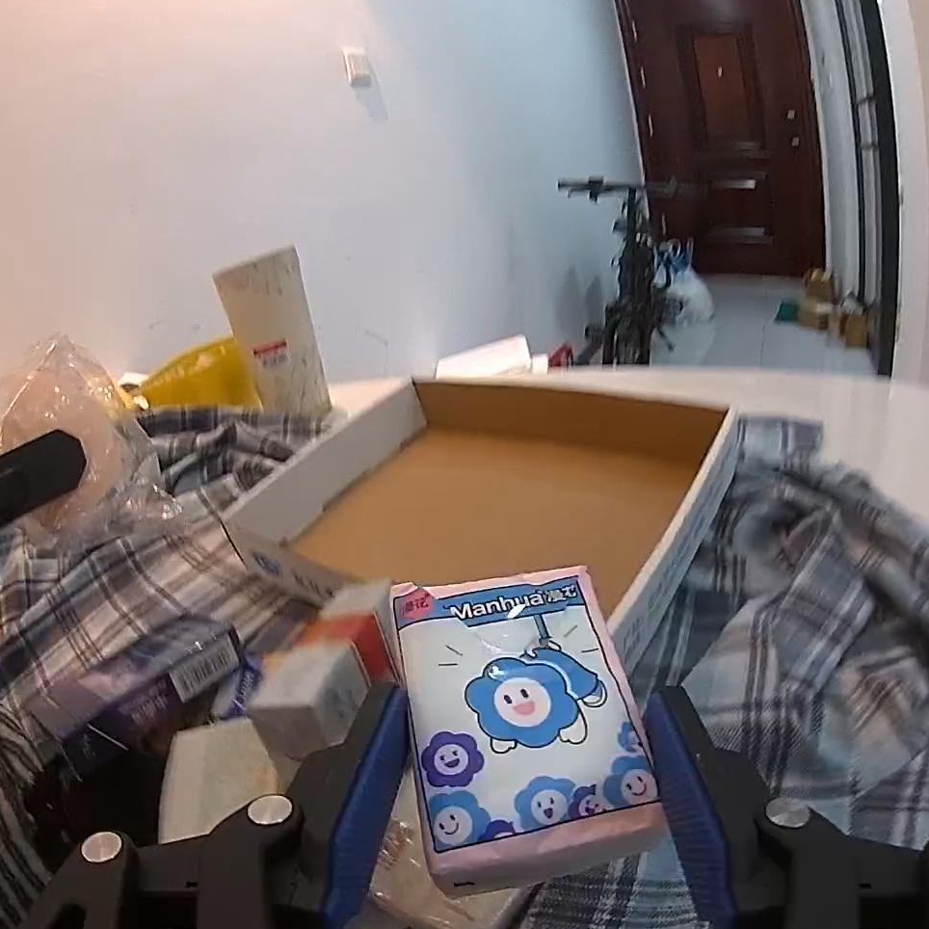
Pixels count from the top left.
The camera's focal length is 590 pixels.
Side to side, the width of the pink tissue pack at x=536, y=783 is about 4.5 centimetres.
Measured point to point, the plaid shirt at x=836, y=648 and the pink tissue pack at x=536, y=783 are 15.5 centimetres apart.
Along the camera's viewing axis, the plaid shirt at x=836, y=648 is 20.3 centimetres out.
Comparing the pink tissue pack at x=536, y=783 and the cardboard tray at x=451, y=482, the more distant object is the cardboard tray.
